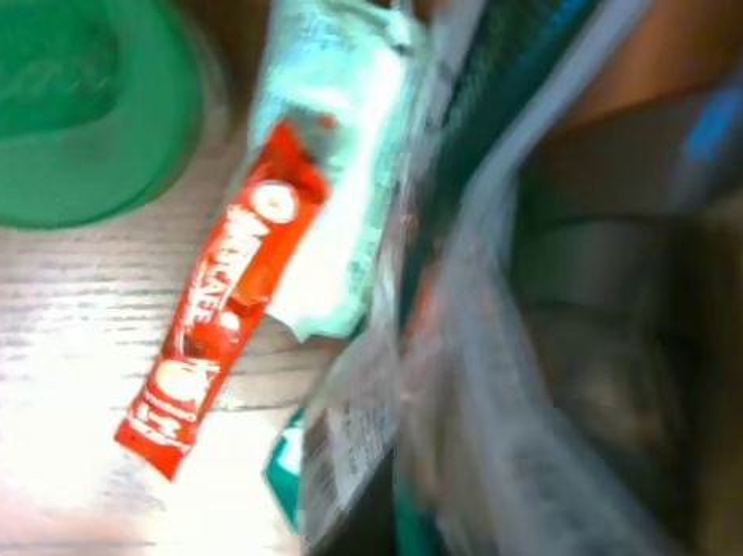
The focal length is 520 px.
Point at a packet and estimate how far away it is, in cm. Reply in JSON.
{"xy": [268, 215], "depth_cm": 18.2}
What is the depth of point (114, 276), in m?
0.199
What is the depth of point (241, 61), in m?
0.189
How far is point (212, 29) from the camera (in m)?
0.184
